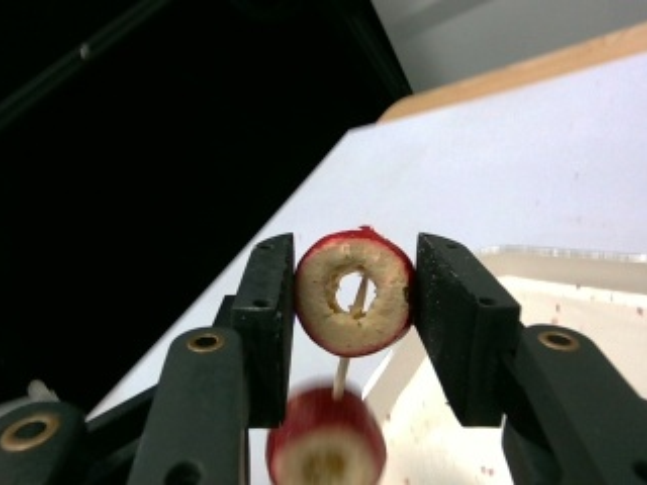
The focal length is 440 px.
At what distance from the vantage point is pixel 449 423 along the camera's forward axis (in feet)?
0.668

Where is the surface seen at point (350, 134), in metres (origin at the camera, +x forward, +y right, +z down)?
(0.618, 0.038, -0.152)

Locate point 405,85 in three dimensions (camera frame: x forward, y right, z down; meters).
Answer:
(1.645, 0.306, -0.587)

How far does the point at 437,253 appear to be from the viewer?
88 mm

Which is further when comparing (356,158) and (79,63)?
(79,63)

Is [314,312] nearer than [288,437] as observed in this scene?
Yes

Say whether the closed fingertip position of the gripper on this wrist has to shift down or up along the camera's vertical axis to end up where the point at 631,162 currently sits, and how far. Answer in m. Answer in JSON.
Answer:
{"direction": "up", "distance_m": 0.053}

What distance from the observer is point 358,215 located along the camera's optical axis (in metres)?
0.420

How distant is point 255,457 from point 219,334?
234 millimetres

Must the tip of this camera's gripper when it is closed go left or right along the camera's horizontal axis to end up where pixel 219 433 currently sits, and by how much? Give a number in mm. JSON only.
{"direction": "left", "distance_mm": 20}

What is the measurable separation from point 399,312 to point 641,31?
435 mm

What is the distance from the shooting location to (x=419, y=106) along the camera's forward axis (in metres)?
0.566

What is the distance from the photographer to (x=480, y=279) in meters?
0.077

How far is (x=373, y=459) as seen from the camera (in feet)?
0.392

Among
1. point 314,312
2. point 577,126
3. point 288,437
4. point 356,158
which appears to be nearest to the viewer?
point 314,312

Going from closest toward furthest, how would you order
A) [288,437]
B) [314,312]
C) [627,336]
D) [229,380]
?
1. [229,380]
2. [314,312]
3. [288,437]
4. [627,336]

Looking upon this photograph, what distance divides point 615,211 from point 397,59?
1557 millimetres

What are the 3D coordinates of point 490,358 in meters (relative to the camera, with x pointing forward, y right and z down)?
(0.072, 0.027, 0.019)

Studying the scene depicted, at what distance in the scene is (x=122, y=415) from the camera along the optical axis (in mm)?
64

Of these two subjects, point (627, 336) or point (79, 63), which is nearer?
point (627, 336)

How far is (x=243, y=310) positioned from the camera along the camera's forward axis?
0.229 ft

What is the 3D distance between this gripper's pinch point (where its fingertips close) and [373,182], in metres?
0.352

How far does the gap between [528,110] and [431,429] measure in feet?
0.926

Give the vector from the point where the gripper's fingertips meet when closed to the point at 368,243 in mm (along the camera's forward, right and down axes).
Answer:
(-25, 1, -6)

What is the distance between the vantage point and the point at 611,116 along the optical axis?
11.63 inches

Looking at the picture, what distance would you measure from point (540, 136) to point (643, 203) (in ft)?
0.383

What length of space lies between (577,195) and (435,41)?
147.9 centimetres
